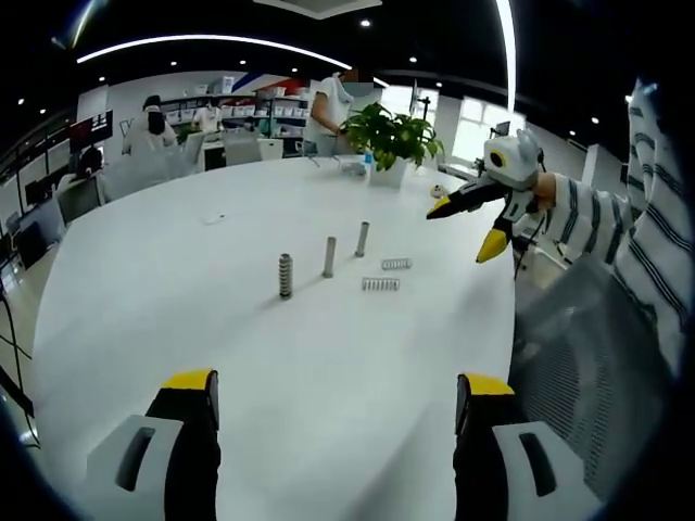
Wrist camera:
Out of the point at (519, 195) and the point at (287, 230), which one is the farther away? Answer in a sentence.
For the point at (519, 195) versus the point at (287, 230), the deeper object is the point at (287, 230).

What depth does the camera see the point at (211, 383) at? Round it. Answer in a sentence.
Measured from the camera, the point at (211, 383) is 0.09 m away.

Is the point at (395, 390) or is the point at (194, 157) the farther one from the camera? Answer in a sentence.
Depth comparison of the point at (395, 390) and the point at (194, 157): the farther is the point at (194, 157).

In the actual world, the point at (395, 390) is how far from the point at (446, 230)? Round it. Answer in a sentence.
The Euclidean distance from the point at (395, 390) to the point at (446, 230) measures 0.47 m.

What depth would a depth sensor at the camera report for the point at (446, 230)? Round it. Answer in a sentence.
The estimated depth of the point at (446, 230) from the camera is 0.55 m.

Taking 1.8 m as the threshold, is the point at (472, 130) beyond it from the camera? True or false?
true

